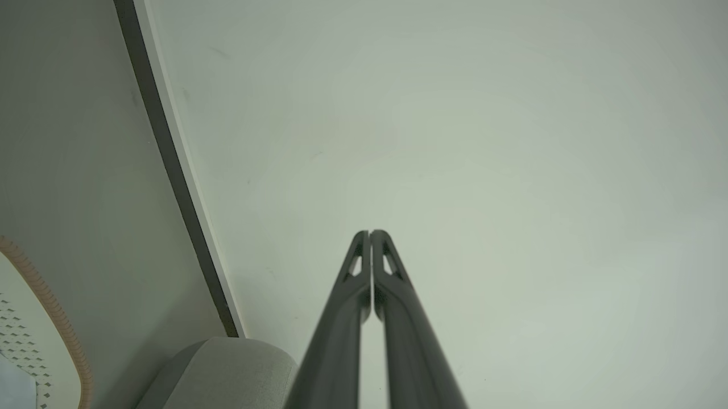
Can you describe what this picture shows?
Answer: A closed two-fingered gripper points over a plain pale surface, with a dark strip, a rounded grey object and part of a perforated cream item on the left.
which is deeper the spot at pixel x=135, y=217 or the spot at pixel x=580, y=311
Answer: the spot at pixel x=580, y=311
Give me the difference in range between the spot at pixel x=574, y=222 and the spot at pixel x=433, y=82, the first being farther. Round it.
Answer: 14cm
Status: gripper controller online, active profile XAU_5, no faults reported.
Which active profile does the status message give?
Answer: XAU_5
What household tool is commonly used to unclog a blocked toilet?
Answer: A plunger
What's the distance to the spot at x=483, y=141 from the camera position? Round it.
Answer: 62cm
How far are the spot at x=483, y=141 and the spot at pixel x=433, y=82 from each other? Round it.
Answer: 17cm
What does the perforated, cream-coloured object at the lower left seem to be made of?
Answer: Probably plastic
